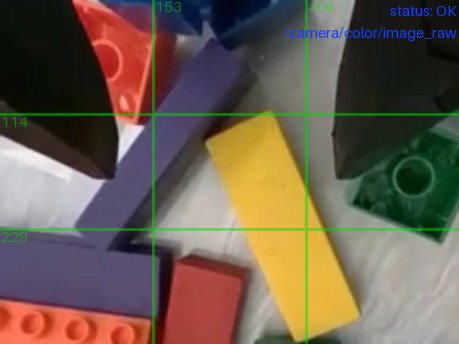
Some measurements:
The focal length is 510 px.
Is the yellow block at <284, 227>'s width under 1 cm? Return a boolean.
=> false
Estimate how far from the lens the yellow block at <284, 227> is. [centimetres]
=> 17.0 cm
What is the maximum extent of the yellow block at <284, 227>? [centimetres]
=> 7.6 cm
